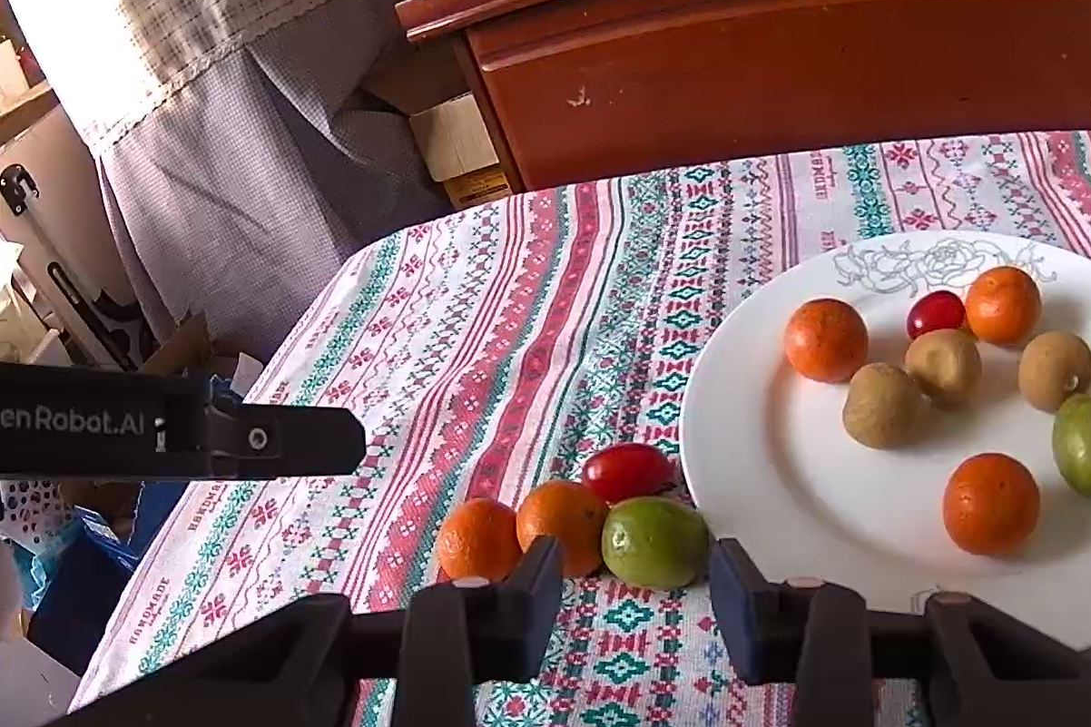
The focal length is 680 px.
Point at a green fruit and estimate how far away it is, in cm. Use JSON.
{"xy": [653, 543], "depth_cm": 19.6}
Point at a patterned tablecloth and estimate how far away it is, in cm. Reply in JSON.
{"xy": [495, 293], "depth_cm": 37.8}
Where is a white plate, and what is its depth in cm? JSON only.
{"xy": [749, 438], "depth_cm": 23.2}
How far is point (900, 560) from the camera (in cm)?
18.5
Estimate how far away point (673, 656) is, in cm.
18.9
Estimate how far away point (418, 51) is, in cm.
67.0
